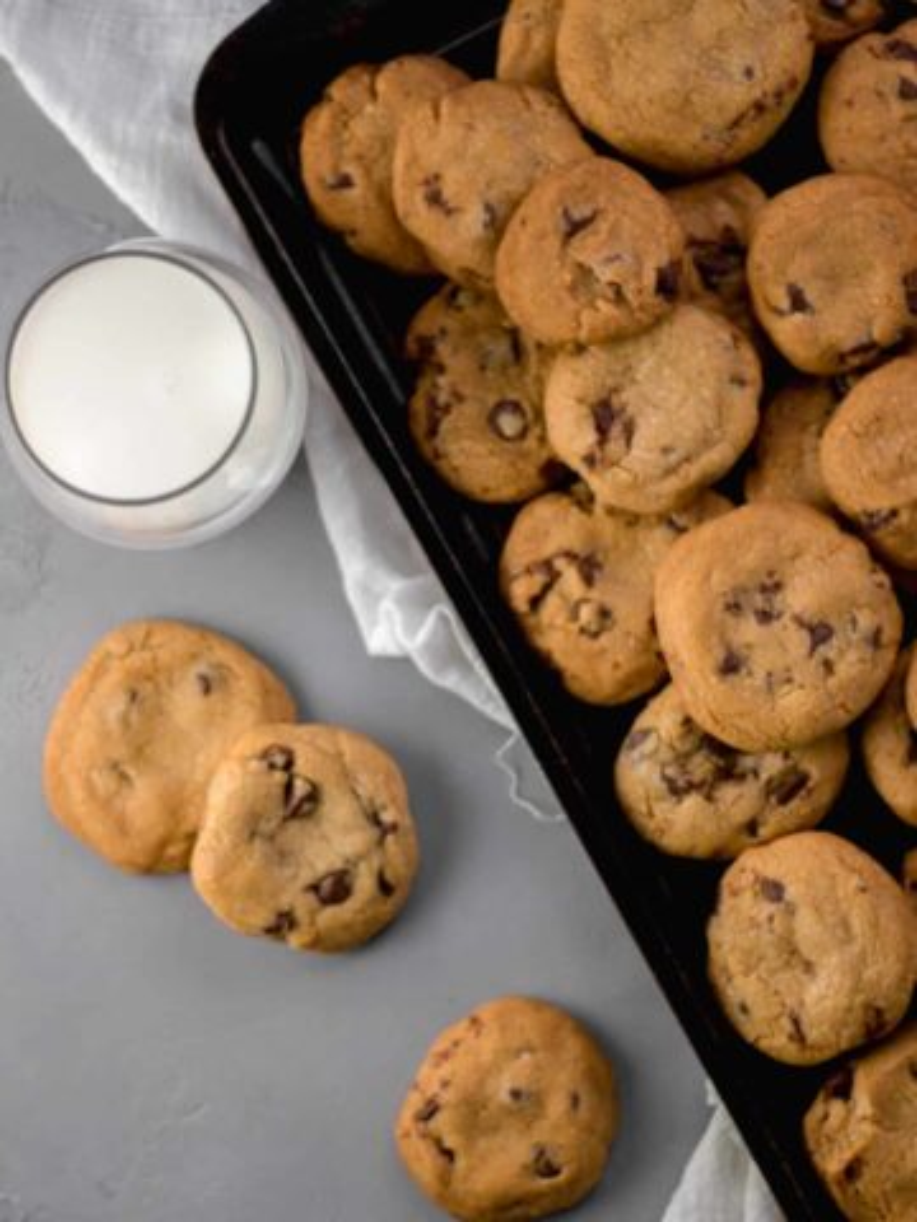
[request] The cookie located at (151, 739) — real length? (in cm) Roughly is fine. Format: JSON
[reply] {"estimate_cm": 7}
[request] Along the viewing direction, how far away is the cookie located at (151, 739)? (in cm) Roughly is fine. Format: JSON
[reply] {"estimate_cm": 91}
